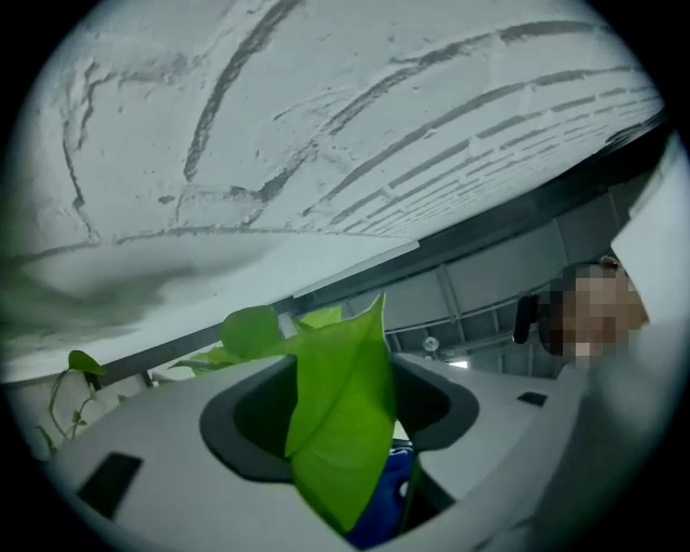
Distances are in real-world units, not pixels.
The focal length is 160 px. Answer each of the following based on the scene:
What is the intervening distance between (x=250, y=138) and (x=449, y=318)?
2.03 meters

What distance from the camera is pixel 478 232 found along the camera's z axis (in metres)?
1.53

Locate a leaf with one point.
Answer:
(334, 431)

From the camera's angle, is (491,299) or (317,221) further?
(491,299)

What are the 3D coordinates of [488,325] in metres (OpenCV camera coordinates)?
(1.877, 0.651, 1.632)

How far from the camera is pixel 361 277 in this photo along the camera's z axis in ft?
8.10

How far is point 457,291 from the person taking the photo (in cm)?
150.6

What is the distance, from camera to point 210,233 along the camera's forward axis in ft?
0.43

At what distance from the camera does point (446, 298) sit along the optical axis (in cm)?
156.7

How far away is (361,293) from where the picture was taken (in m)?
2.24

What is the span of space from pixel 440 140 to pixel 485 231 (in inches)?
81.68

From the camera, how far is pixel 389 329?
2009 mm

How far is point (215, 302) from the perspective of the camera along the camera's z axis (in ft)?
1.44

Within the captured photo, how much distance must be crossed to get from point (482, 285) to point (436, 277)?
0.49 meters

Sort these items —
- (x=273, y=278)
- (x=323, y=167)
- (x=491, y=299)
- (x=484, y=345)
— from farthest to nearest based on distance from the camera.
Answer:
1. (x=484, y=345)
2. (x=491, y=299)
3. (x=273, y=278)
4. (x=323, y=167)

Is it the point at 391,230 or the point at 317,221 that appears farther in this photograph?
the point at 391,230

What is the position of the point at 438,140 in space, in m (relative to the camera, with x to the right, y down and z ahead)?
(0.095, -0.133, 0.121)

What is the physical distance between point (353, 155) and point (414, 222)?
1.560 ft
